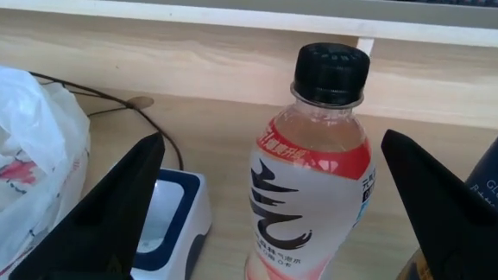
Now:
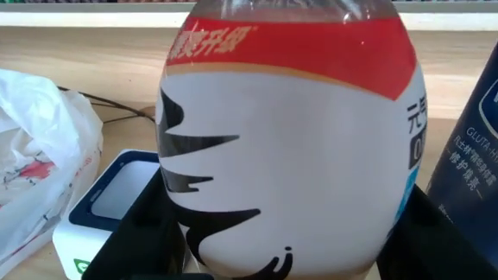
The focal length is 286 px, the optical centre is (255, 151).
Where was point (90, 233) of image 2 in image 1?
hidden
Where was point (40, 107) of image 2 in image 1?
[19, 104]
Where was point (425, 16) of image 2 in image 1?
[437, 30]
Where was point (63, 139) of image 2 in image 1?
[47, 139]
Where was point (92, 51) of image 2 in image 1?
[75, 35]
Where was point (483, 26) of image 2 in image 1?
[494, 43]
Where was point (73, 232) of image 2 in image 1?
hidden
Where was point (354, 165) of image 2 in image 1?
out of view
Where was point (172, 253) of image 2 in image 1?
on the gripper
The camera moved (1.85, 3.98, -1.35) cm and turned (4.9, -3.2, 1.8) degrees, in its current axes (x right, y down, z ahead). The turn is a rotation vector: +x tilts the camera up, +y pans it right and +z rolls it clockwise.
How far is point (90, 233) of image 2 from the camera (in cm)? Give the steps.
Same point in image 1: hidden, so can't triangulate
Estimated depth ≈ 21.9 cm
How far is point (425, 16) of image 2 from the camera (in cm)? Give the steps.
Same point in image 1: (437, 30)
Lens distortion: small
Corrected for the turn = (437, 30) rotated by (-4.9, 3.2, -1.8) degrees = (450, 48)
Shift in y = 48 - 16 = 32 px
Pixels from centre = 48 - 151 = -103 px
Depth = (focal length * move down - pixels from centre * move ahead) / shift = (286 * 3.98 - (-103) * (-1.35)) / 32 = (1138.28 - 139.05) / 32 = 999.23 / 32 = 31.2 cm
